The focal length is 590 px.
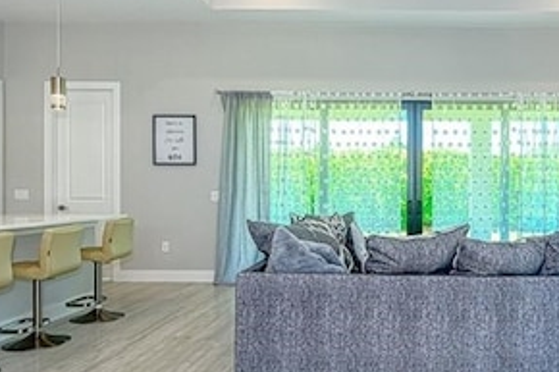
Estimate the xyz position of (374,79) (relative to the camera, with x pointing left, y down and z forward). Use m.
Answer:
(-1.14, -1.24, 6.81)

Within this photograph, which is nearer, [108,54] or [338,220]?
[338,220]

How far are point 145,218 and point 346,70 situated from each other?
9.66ft

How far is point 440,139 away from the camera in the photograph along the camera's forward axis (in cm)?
673

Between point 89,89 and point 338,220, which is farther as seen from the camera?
point 89,89

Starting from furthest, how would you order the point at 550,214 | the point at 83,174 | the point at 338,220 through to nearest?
the point at 83,174, the point at 550,214, the point at 338,220

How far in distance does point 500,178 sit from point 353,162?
1737 millimetres

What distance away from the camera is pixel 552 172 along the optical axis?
6.42 m

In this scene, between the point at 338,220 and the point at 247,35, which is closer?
the point at 338,220

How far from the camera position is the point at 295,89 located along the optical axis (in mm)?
6979

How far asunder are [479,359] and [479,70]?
468 centimetres

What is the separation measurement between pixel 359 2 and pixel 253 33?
4.92 ft

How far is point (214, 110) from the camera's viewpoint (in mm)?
7211

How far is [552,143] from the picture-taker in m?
6.43

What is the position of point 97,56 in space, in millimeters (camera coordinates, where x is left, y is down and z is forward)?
(2044, -1502, 7457)

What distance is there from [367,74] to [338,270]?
429 cm

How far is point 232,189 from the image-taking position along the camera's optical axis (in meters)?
7.04

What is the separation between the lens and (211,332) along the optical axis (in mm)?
4724

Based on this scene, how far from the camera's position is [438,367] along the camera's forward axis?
2.75 metres

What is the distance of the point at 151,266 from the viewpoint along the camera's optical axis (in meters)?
7.33

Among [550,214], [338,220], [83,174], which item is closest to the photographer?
[338,220]

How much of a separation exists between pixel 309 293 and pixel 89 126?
5.34m

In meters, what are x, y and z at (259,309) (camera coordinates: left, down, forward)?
(0.08, 0.60, 2.90)
